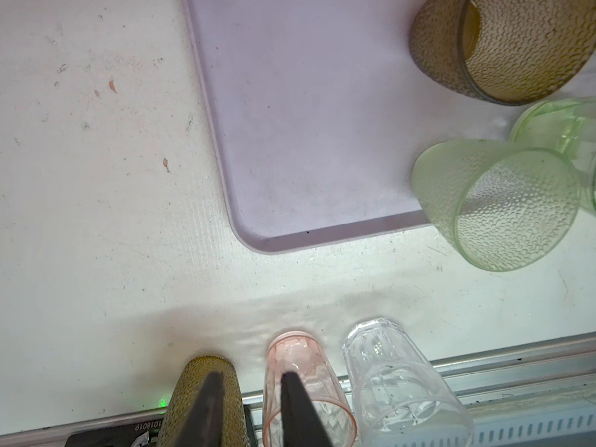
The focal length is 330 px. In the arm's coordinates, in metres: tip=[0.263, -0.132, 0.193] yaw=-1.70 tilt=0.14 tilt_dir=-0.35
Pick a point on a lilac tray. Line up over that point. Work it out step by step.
Lilac tray: pixel (326, 111)
Where the gripper would land: (239, 195)
Gap right in the picture ≈ 0.065 m
Gap up in the picture ≈ 0.061 m
Picture right, in the arm's axes = (cos(yaw), sin(yaw)) = (cos(-1.70), sin(-1.70)) = (-0.129, -0.992)
Picture up, in the arm's axes = (-sin(yaw), cos(yaw)) = (0.992, -0.129)
Move = gap right × picture right + gap up × picture up = 0.065 × (-0.129, -0.992) + 0.061 × (0.992, -0.129) = (0.052, -0.072) m
Goal = tip + move = (0.263, -0.132) + (0.052, -0.072) = (0.315, -0.204) m
Length of the move = √(0.052² + (-0.072)²) = 0.089 m
Lined up to begin with (within 0.02 m)? 0.089 ≥ 0.02, so no
